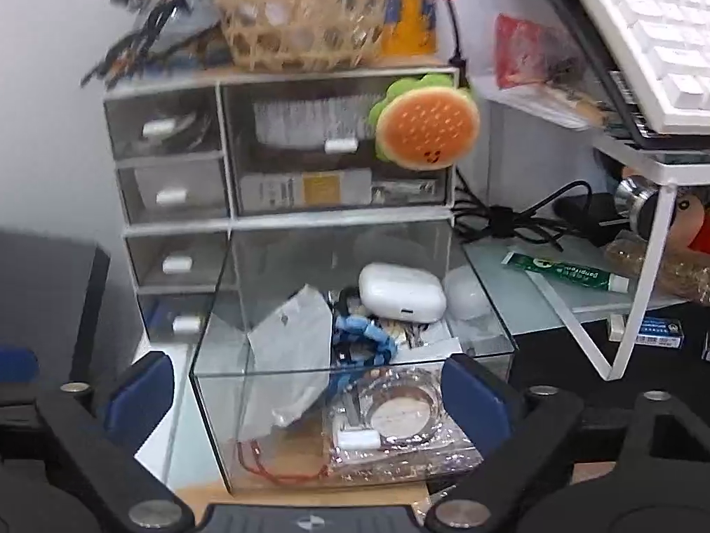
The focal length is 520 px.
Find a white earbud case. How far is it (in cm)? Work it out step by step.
Position in the image: (400, 293)
Endpoints: (357, 288), (446, 301)
Apparent size = √((446 - 357)² + (301 - 288)²) = 90 px
Actual size ≈ 6.0 cm
Distance = focal length × actual size / apparent size = 520 × 6.0 / 90 = 34.7 cm
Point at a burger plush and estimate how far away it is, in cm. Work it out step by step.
Position in the image: (424, 126)
Endpoints: (417, 79), (433, 168)
Apparent size = √((433 - 417)² + (168 - 79)²) = 90 px
Actual size ≈ 5.3 cm
Distance = focal length × actual size / apparent size = 520 × 5.3 / 90 = 30.6 cm
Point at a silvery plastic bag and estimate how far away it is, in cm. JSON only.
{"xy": [290, 344], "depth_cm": 32.7}
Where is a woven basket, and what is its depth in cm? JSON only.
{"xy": [298, 15], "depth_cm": 27.2}
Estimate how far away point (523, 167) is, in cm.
51.2
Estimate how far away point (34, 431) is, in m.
0.075
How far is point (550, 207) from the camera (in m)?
0.523
